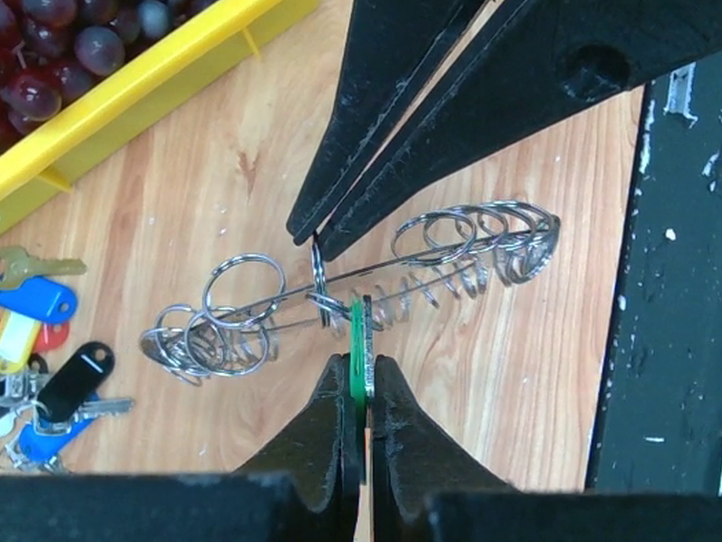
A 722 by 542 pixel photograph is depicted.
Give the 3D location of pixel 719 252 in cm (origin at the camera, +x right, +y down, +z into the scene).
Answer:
(18.6, -1.0, 30.2)

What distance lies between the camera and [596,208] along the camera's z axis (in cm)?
31.1

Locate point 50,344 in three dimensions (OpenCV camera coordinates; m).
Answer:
(-0.167, 0.040, 0.319)

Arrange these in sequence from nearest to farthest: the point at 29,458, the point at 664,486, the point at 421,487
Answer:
the point at 421,487 < the point at 664,486 < the point at 29,458

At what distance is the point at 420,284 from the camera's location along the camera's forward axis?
313mm

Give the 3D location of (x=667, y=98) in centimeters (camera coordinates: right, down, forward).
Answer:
(16.3, -9.2, 31.4)

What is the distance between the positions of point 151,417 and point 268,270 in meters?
0.100

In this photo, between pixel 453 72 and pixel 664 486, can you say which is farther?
pixel 664 486

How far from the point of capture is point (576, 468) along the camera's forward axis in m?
0.299

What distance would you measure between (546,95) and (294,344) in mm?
253

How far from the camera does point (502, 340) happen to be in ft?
1.010

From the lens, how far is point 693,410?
0.969ft

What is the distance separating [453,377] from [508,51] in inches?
9.79

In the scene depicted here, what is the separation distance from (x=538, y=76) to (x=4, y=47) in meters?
0.256

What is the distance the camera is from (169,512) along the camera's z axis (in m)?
0.033

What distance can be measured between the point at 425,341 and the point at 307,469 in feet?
0.780

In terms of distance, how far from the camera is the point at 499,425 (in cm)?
30.4

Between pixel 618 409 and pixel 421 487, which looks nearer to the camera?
pixel 421 487

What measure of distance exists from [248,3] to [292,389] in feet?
0.615

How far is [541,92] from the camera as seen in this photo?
0.077 metres

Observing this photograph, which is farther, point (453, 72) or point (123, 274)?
point (123, 274)

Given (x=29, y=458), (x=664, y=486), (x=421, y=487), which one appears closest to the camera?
(x=421, y=487)

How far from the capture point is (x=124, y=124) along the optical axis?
0.310 metres
